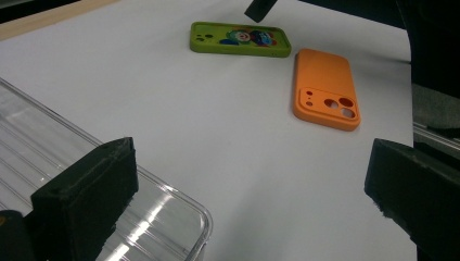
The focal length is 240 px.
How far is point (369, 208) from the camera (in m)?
0.198
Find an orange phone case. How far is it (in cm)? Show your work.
Pixel: (326, 88)
Opposite edges: (293, 87), (355, 92)
Apparent size = sqrt((355 - 293)**2 + (92 - 87)**2) = 62 px
Actual size ~ 7.8 cm
Distance from the camera = focal length * actual size / apparent size = 240 * 7.8 / 62 = 30.2 cm
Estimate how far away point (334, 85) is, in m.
0.293
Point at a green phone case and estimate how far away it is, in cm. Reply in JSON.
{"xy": [240, 39], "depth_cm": 34.9}
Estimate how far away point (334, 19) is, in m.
0.487
